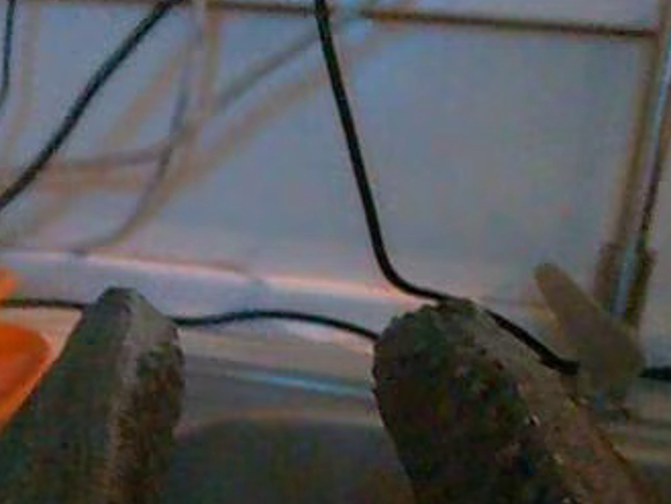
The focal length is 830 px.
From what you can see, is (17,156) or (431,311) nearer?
(431,311)

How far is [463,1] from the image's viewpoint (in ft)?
1.480

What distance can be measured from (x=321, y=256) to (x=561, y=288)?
0.489ft

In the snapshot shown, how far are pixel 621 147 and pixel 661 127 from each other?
47 mm

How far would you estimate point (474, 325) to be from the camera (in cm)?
9.3

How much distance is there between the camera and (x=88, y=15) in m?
0.462

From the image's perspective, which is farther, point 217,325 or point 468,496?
point 217,325

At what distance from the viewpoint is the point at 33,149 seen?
0.480m

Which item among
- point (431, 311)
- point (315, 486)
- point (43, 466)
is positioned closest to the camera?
point (43, 466)

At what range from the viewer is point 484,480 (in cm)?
7.5

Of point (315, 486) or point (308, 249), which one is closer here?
point (315, 486)

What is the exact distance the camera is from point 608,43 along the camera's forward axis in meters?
0.459

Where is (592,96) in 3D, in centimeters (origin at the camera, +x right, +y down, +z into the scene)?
(13.7, -8.3, 46.4)

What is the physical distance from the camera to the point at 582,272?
48.6 centimetres

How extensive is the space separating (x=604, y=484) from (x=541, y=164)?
1.380 ft

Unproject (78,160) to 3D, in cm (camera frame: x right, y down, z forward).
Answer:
(-15.6, -5.5, 48.2)

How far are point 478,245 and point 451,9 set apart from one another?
0.133 metres

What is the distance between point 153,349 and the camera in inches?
3.44

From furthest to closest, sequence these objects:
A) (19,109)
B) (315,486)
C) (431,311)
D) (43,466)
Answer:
1. (19,109)
2. (315,486)
3. (431,311)
4. (43,466)

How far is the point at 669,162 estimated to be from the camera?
18.76 inches

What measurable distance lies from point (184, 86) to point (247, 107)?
38 millimetres

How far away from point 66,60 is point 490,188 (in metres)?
0.256

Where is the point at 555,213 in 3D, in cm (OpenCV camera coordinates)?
(12.2, -2.1, 47.9)
